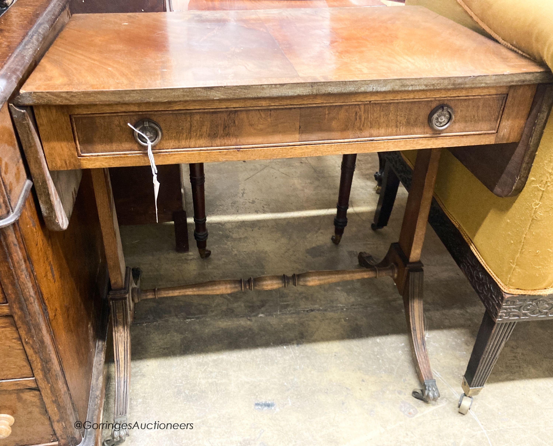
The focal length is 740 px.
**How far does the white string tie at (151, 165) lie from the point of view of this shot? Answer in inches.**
46.1 inches

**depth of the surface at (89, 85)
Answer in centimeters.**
105.9 centimeters

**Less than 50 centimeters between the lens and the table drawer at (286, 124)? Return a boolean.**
false

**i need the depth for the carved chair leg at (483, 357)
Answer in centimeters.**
144.0 centimeters

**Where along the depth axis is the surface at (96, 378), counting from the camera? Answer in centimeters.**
141.3 centimeters

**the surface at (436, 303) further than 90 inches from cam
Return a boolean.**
false

